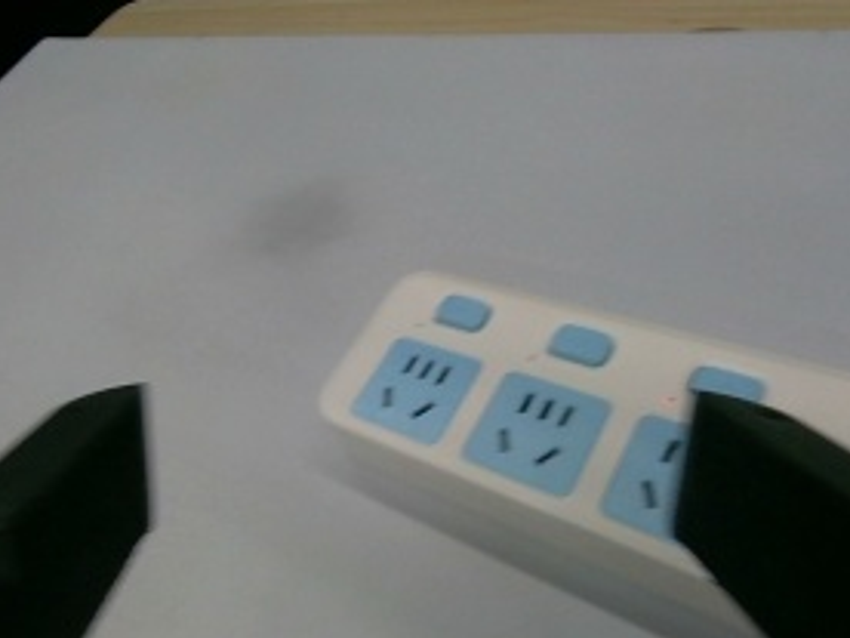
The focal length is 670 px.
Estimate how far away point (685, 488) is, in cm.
9.1
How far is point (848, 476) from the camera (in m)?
0.070
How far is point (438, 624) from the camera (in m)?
0.202
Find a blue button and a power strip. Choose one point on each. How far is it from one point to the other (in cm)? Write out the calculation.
Blue button: at (583, 346), depth ≈ 20.5 cm
Power strip: at (509, 396), depth ≈ 20.6 cm
Gap in the image plane ≈ 2.7 cm
Depth gap = 20.6 − 20.5 = 0.1 cm
Total distance = √(gap in the image plane² + depth gap²) = √(2.7² + 0.1²) = 2.7 cm
